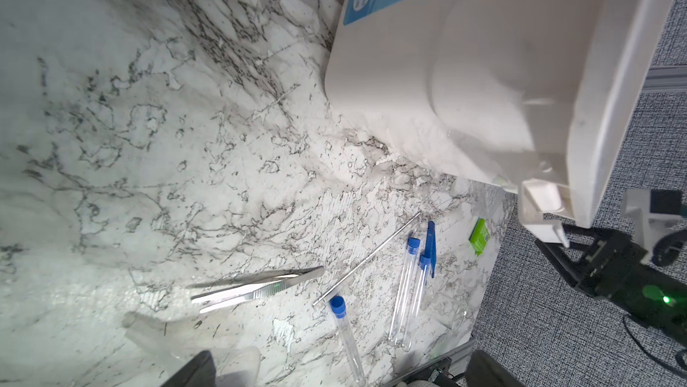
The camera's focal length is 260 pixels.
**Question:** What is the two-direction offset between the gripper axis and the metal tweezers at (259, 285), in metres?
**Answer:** left by 0.064 m, down by 0.054 m

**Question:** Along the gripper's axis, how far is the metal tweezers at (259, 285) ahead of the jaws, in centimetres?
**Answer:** 10.6 cm

